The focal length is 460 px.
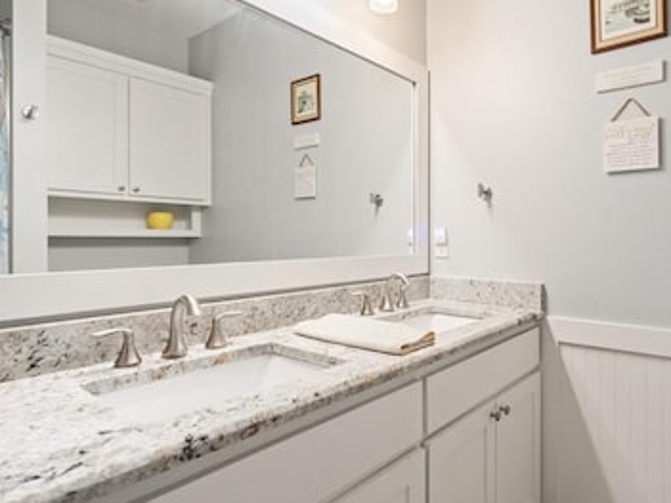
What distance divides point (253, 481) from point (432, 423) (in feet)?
1.69

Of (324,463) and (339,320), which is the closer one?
(324,463)

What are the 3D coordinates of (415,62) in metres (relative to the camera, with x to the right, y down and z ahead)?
(0.36, -0.81, 1.94)

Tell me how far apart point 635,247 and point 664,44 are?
2.13 feet

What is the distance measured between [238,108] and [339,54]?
0.48 m

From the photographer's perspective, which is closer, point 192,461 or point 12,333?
point 192,461

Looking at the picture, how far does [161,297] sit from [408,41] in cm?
140

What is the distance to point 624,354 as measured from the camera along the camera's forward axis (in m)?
1.41

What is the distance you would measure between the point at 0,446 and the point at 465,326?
3.61ft

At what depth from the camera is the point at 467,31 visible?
1.85 meters

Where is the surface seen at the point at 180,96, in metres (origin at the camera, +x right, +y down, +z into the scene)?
(-0.39, -0.41, 1.34)

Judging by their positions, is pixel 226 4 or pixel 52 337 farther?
pixel 226 4

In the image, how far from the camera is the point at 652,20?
4.27 feet

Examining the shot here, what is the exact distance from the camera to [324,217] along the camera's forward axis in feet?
5.53

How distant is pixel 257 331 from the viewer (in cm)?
141

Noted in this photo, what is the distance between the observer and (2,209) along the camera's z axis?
1064mm

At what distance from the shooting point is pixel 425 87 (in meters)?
1.98

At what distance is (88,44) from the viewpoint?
119 cm

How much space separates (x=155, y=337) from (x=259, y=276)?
13.1 inches

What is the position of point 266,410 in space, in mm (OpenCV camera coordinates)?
(-100, 258, 789)

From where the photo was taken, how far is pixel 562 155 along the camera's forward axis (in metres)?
1.54

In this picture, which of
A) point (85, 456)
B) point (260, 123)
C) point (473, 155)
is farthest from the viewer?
point (473, 155)

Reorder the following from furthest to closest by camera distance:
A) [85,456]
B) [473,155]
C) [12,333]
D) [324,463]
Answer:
[473,155]
[12,333]
[324,463]
[85,456]
